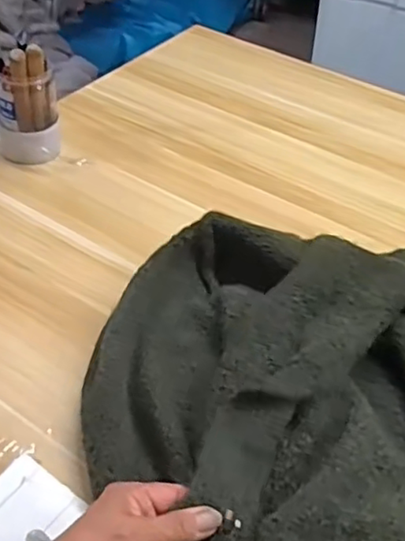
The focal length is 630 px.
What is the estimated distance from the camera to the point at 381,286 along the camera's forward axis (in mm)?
591

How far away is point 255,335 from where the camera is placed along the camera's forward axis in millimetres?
528

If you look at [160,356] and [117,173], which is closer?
[160,356]

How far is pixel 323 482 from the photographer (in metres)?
0.440

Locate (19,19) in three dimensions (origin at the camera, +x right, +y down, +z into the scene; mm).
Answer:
(-547, -749, 1845)

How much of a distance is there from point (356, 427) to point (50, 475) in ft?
0.793

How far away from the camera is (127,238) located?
0.701m

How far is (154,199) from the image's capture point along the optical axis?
75.0cm

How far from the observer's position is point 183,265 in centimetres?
62.0

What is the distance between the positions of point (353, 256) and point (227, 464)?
0.817 feet

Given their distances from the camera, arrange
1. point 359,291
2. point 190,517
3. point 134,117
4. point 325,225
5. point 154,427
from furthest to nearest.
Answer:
point 134,117, point 325,225, point 359,291, point 154,427, point 190,517

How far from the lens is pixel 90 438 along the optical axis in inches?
19.33

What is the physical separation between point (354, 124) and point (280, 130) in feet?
0.384

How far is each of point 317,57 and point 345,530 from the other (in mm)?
1407

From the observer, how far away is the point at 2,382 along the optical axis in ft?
1.818

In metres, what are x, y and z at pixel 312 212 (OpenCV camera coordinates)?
(0.132, -0.070, 0.783)

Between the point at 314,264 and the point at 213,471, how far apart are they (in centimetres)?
22.5

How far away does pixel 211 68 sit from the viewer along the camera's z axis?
40.74 inches

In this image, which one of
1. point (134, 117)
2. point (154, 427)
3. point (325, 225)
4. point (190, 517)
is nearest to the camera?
point (190, 517)

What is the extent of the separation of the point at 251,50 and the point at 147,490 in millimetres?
844

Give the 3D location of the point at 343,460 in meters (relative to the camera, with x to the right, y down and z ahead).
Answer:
(0.099, 0.135, 0.455)

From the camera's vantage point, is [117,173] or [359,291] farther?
[117,173]

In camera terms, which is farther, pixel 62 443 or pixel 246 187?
pixel 246 187
